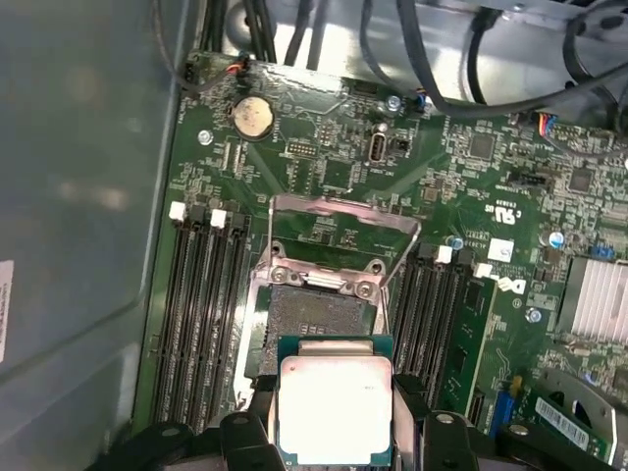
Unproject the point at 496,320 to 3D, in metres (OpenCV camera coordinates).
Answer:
(0.104, 0.045, 0.219)

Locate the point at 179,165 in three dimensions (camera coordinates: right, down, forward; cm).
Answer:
(-7.1, -4.1, 20.8)

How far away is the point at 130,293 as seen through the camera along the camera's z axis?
19.3cm

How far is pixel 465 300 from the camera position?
20.7 cm

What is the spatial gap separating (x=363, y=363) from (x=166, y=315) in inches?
4.60

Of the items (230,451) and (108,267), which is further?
(108,267)

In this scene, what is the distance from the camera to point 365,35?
21.8cm

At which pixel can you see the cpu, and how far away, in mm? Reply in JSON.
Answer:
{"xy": [336, 407], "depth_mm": 148}

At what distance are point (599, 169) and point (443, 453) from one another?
0.198 m

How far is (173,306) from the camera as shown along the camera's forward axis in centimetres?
21.2

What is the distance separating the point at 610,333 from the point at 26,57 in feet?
0.916

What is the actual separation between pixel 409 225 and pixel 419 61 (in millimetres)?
86

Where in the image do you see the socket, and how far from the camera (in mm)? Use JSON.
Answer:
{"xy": [319, 314], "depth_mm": 212}

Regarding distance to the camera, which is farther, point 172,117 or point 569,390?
point 172,117

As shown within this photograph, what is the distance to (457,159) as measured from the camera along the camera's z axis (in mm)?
211

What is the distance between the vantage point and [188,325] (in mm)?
213

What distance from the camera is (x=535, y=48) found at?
218 millimetres

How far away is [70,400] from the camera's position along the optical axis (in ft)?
0.507

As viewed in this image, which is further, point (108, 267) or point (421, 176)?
point (421, 176)
